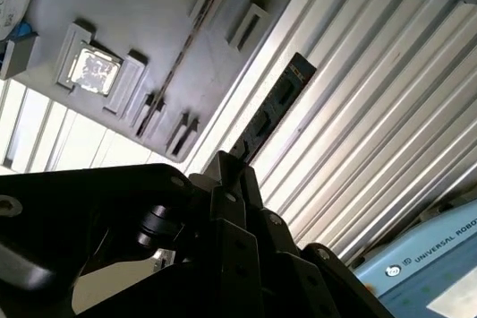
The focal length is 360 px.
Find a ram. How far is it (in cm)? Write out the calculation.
Position in the image: (272, 109)
Opposite edges: (240, 157), (306, 60)
Size in pixels = sqrt((306 - 240)^2 + (157 - 60)^2) = 117 px
True size: about 4.7 cm
Depth = focal length * true size / size in pixels = 360 * 4.7 / 117 = 14.5 cm
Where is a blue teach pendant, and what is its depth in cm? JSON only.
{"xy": [438, 270], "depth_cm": 38.7}
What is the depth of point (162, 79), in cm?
30.7
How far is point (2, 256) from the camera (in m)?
0.07
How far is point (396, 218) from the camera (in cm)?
39.4
